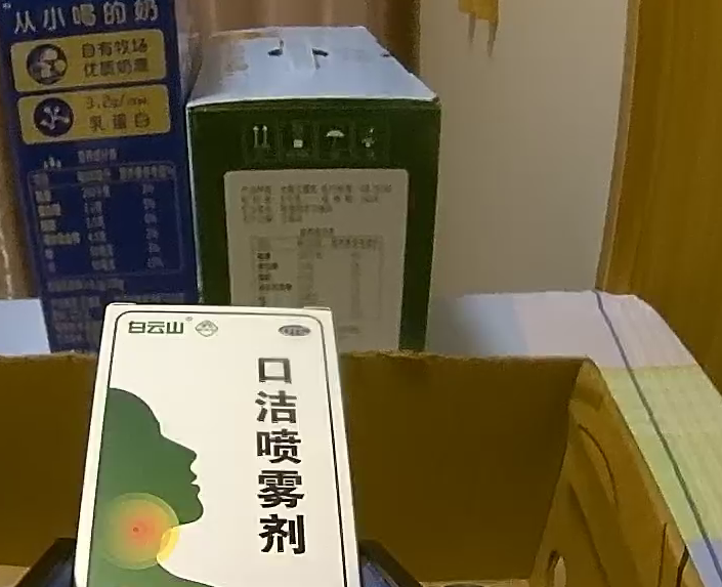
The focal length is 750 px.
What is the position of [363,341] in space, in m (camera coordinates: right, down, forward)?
(0.001, 0.026, 0.412)

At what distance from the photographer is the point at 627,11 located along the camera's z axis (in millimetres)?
532

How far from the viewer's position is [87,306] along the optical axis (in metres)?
0.396

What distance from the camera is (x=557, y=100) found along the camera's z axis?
687 millimetres

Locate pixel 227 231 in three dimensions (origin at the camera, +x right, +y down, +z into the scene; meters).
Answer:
(-0.067, -0.032, 0.378)

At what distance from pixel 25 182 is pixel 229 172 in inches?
4.27

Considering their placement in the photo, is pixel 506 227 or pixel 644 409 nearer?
pixel 644 409

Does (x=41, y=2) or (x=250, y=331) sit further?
(x=41, y=2)

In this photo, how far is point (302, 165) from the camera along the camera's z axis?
14.47 inches

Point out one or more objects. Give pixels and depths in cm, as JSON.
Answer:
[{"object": "open cardboard box", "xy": [556, 464], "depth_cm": 30.5}, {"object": "spray box", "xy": [218, 536], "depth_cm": 11.0}]

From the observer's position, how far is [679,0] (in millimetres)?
516

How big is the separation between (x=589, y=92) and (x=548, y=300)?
0.183m

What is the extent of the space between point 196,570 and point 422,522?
0.227 m

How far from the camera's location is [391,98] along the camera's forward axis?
360mm

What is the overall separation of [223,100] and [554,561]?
0.853 ft

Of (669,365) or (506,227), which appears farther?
(506,227)

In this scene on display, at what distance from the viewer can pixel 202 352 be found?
134 millimetres

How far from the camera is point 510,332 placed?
0.550 metres
